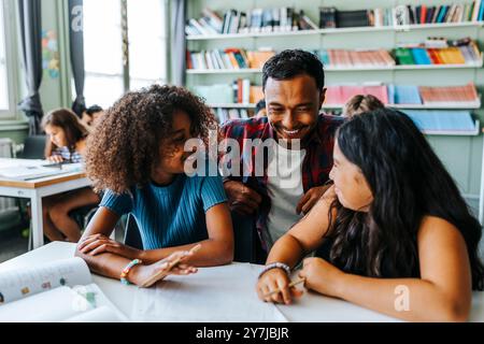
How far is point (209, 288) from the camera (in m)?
0.912
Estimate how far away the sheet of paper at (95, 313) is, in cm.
81.9
